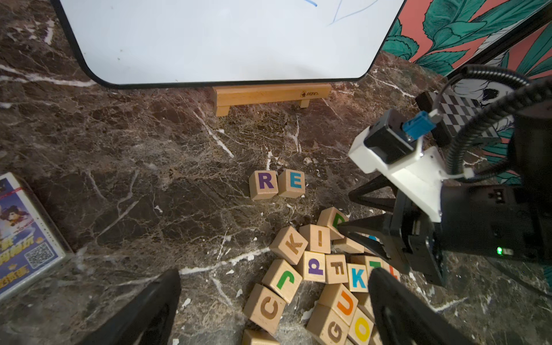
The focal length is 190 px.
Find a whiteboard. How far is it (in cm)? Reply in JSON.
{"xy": [142, 43], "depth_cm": 18.4}
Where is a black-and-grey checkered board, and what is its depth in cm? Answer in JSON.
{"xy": [458, 108], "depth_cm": 54.7}
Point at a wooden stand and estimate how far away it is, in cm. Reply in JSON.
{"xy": [228, 96], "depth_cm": 23.9}
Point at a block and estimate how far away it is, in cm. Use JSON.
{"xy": [282, 278], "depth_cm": 21.0}
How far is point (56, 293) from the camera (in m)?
0.167
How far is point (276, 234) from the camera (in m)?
0.257
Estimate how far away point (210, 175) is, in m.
0.253
